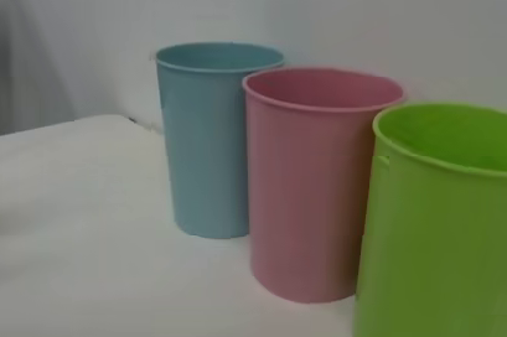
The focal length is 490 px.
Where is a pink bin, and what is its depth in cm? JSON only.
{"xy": [316, 186], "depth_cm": 47.5}
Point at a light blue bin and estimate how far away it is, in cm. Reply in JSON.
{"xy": [213, 143], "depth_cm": 58.3}
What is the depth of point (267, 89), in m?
0.542
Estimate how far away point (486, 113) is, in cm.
45.3
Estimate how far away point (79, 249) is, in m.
0.627
